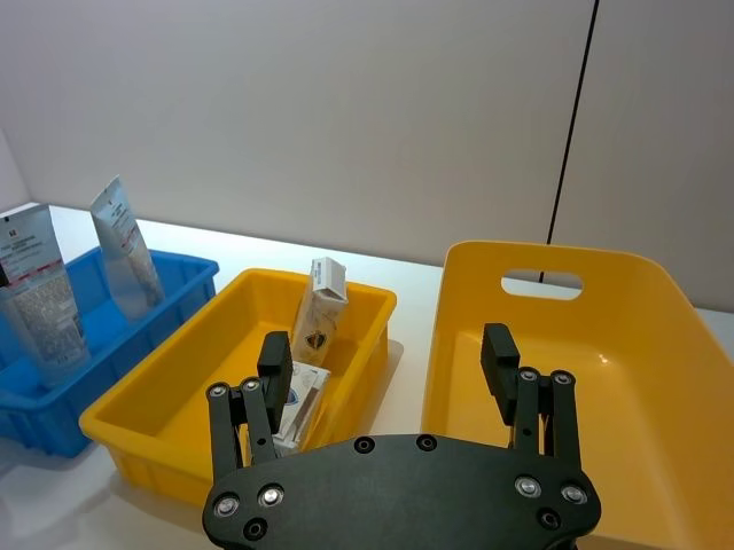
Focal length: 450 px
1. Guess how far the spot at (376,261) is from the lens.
About 26.0 inches from the camera.
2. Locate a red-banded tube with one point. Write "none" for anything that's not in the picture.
(34,288)
